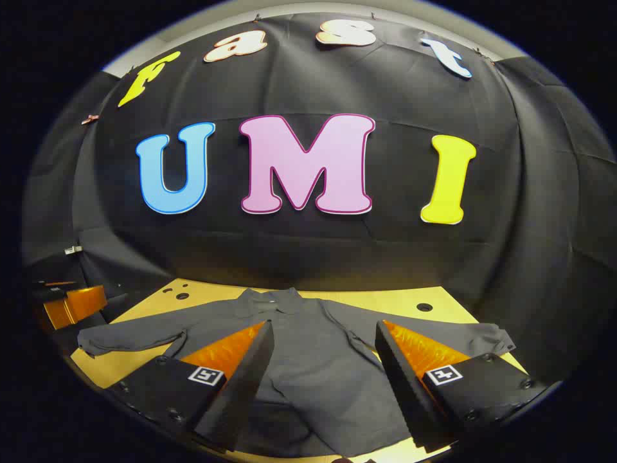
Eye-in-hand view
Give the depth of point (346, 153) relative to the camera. Estimated at 51.1 cm.
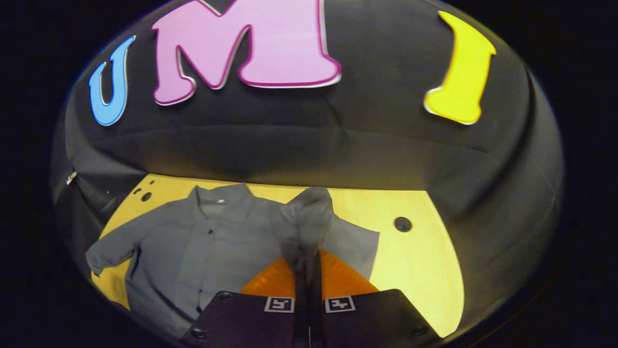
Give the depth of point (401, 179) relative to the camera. Estimated at 43.3 cm.
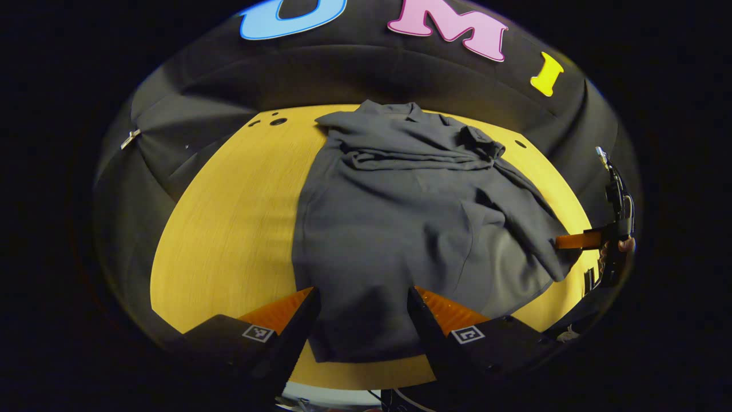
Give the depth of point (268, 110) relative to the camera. Estimated at 49.6 cm.
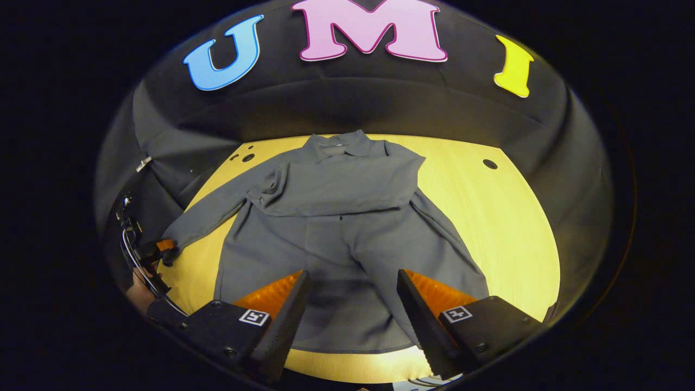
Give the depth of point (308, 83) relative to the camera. Estimated at 37.2 cm.
